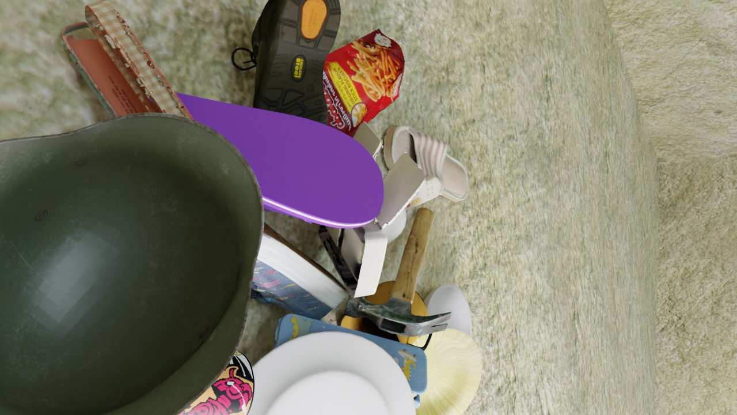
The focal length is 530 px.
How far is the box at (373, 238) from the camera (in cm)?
65.8
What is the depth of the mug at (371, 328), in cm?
75.3
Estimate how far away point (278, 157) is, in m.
0.551
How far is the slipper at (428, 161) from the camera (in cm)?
96.6
